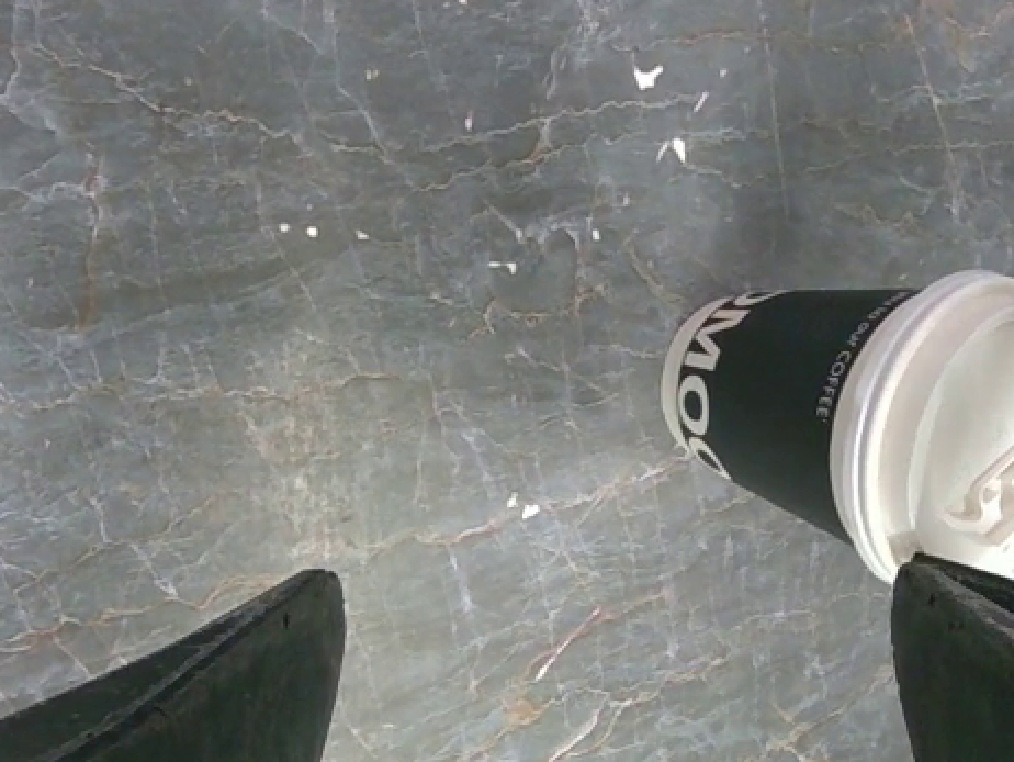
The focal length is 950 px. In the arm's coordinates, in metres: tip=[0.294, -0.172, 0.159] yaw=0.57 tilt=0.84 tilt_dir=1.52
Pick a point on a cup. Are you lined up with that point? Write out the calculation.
Cup: pixel (885, 405)
Spot straight below the gripper: (330, 439)
Offset right in the picture ≈ 0.103 m
Offset up in the picture ≈ 0.015 m
Picture right, in the arm's axes = (cos(yaw), sin(yaw)) = (cos(0.57), sin(0.57)) = (0.842, 0.540)
Picture up, in the arm's axes = (-sin(yaw), cos(yaw)) = (-0.540, 0.842)
Move = offset right · picture right + offset up · picture up = 0.103 · (0.842, 0.540) + 0.015 · (-0.540, 0.842) = (0.079, 0.068) m
Goal = tip + move = (0.294, -0.172) + (0.079, 0.068) = (0.373, -0.104) m
Distance to move = √(0.079² + 0.068²) = 0.104 m
Lined up (within 0.02 m)? 0.104 ≥ 0.02, so no
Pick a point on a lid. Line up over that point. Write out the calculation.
Lid: pixel (962, 464)
Spot straight below the gripper: (330, 439)
Offset right in the picture ≈ 0.127 m
Offset up in the picture ≈ -0.002 m
Picture right, in the arm's axes = (cos(yaw), sin(yaw)) = (cos(0.57), sin(0.57)) = (0.842, 0.540)
Picture up, in the arm's axes = (-sin(yaw), cos(yaw)) = (-0.540, 0.842)
Move = offset right · picture right + offset up · picture up = 0.127 · (0.842, 0.540) + (-0.002) · (-0.540, 0.842) = (0.108, 0.067) m
Goal = tip + move = (0.294, -0.172) + (0.108, 0.067) = (0.402, -0.105) m
Distance to move = √(0.108² + 0.067²) = 0.127 m
Lined up before moving (within 0.02 m)? 0.127 ≥ 0.02, so no
